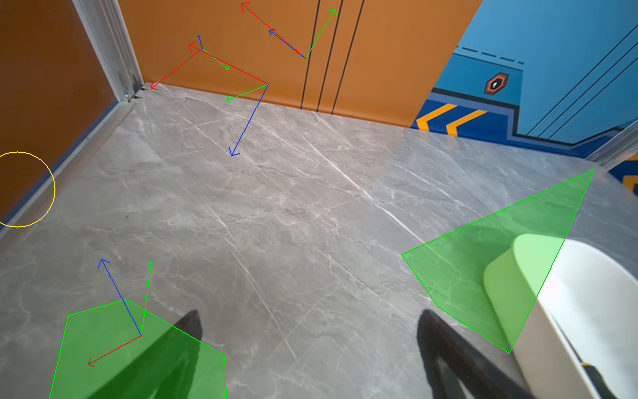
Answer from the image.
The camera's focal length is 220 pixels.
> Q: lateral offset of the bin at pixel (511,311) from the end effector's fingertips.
right by 220 millimetres
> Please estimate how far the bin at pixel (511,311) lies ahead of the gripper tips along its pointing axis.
approximately 103 millimetres
